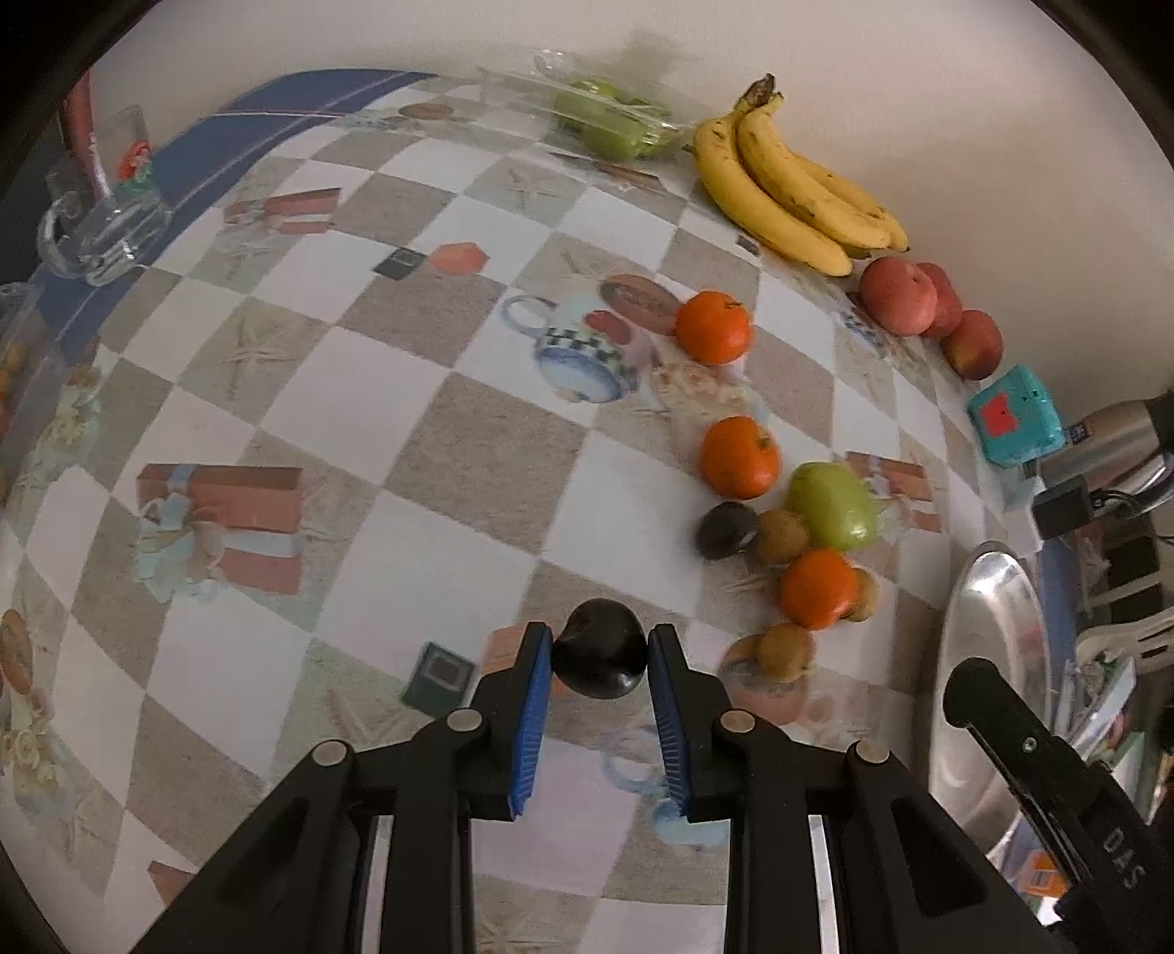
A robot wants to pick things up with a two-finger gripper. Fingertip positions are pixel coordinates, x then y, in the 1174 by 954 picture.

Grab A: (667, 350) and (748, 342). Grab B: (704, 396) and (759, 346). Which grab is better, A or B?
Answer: A

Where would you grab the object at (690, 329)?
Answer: [[647, 348], [761, 344]]

